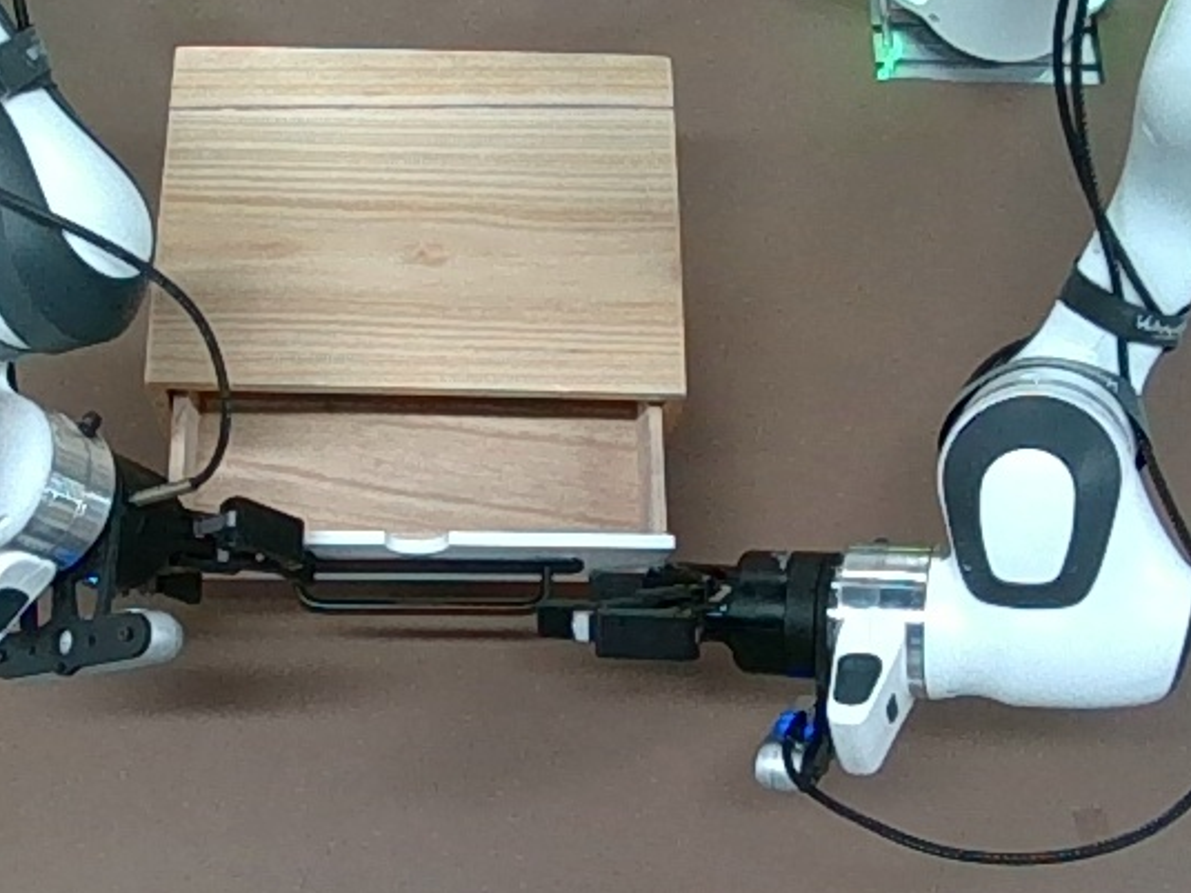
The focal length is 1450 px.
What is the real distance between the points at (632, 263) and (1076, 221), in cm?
49.4
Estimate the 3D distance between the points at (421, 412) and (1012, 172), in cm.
58.7
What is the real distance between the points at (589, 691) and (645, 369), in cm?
27.0
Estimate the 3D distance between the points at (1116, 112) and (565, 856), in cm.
79.9
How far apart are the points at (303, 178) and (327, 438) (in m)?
0.176
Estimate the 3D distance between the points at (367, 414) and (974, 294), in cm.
53.3
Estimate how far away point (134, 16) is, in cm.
127.9
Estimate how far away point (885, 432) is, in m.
1.147
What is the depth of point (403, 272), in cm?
95.2
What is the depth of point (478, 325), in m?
0.938
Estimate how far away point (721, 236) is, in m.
1.206
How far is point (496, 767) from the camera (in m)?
1.065
